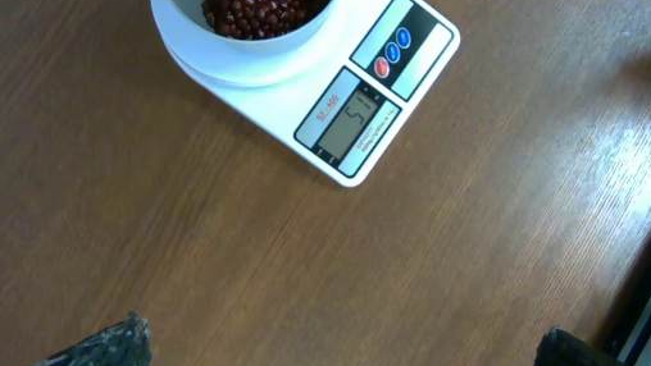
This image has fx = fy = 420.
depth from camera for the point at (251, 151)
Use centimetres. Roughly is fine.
34
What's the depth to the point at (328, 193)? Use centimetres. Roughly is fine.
33
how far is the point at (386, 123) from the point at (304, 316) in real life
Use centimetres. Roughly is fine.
16
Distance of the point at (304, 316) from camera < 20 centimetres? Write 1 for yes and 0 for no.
0
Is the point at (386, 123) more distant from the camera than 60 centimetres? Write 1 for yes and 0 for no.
0
